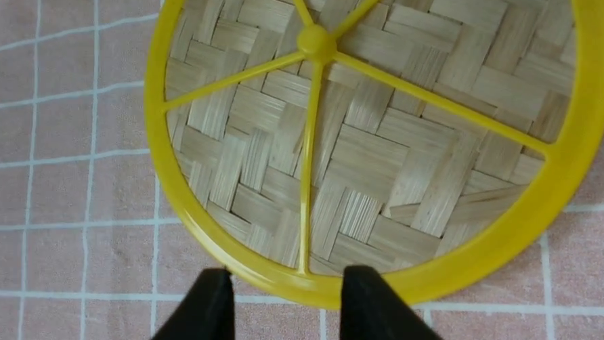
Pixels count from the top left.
Report the point-to-point distance between pixel (562, 150) and the lid at (379, 170). Measure in centimetres. 7.0 centimeters.
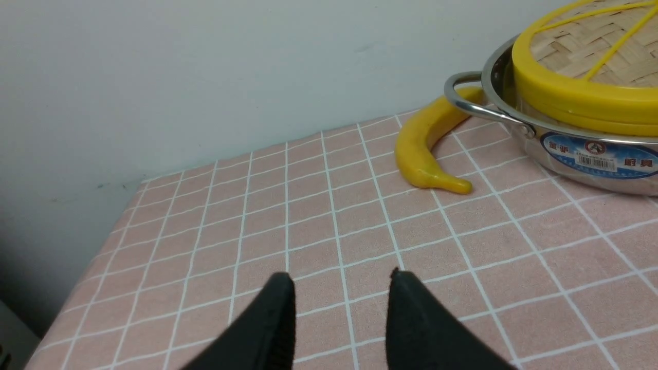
Report the point-to-point distance between the pot at (566, 154) and the blue oval sticker at (598, 156). Measure in centimetres. 2.4 centimeters.
